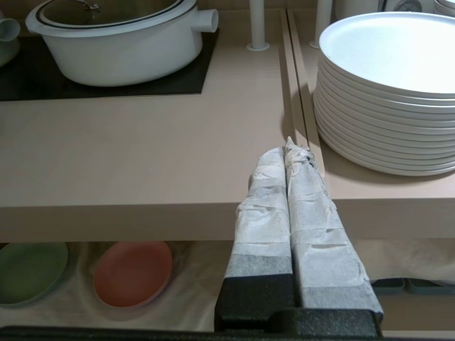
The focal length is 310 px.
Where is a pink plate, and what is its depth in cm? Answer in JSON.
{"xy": [132, 272], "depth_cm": 76.1}
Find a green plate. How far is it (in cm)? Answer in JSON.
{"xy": [25, 272], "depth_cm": 77.4}
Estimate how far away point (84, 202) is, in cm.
38.6
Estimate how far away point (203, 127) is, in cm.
49.5
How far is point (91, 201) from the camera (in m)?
0.386
